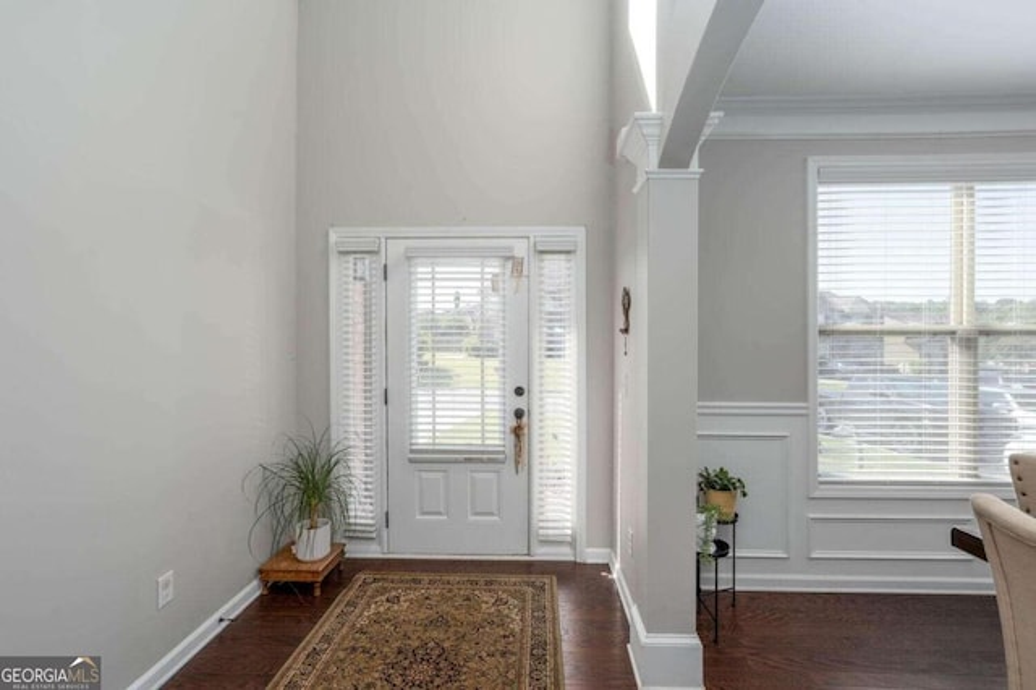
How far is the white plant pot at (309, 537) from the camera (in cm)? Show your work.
Endpoints: (309, 520), (309, 562)
Real size ≈ 24.0 cm
Size in the image = 562 − 520 = 42 px
Focal length ≈ 510 px
Depth = focal length × real size / size in the image = 510 × 24.0 / 42 = 291.4 cm
